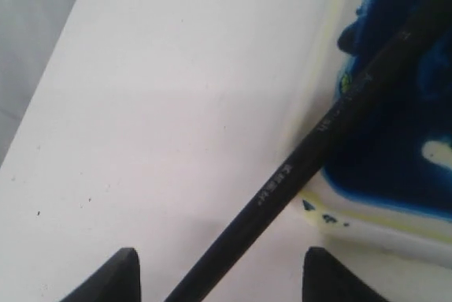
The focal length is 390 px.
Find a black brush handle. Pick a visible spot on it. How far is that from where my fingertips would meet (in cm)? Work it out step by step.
Where the fingertips would meet: pixel (222, 274), depth ≈ 12.0 cm
Black brush handle: pixel (433, 17), depth ≈ 14.3 cm
Ahead = object depth − fingertip depth = 14.3 − 12.0 = 2.3 cm
Right of the fingertips ≈ 7.8 cm
Down from the fingertips ≈ -8.8 cm
Straight-line distance = √(ahead² + right² + down²) = √(2.3² + 7.8² + (-8.8)²) = 12.0 cm
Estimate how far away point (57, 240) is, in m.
0.206
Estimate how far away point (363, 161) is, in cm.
14.2
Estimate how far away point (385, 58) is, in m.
0.143
